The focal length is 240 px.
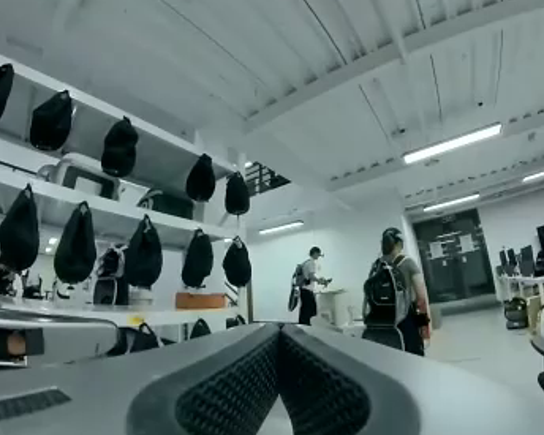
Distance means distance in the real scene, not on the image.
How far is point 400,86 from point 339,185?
2.08 m

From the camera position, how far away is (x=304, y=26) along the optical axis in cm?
149.2

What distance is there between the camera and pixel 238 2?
1.30 m

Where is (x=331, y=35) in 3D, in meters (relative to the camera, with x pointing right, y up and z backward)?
(0.461, 1.439, -1.569)

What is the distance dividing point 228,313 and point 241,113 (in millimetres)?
2055

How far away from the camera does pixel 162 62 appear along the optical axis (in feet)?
5.67

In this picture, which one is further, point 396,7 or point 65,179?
point 396,7

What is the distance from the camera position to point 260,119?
237.2 centimetres

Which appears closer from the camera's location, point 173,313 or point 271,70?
point 173,313

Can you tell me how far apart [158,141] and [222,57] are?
1.17m

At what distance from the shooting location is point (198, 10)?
52.30 inches

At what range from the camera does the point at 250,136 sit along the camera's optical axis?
2.64 metres

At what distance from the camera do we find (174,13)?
4.352 ft

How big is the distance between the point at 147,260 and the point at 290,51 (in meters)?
1.87

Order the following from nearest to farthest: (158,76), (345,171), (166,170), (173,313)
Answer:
(173,313) → (166,170) → (158,76) → (345,171)

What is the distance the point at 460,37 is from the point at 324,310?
14.725 feet

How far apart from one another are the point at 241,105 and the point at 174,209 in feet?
5.11

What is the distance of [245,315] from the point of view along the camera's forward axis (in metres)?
1.25

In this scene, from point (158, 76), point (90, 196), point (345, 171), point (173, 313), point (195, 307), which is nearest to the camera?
point (90, 196)

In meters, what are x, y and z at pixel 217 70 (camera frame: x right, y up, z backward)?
(-0.493, 1.297, -1.883)

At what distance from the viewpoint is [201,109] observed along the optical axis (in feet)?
7.30

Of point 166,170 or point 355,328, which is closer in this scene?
point 166,170

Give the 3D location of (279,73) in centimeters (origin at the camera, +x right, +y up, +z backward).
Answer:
(5.7, 129.6, -194.4)
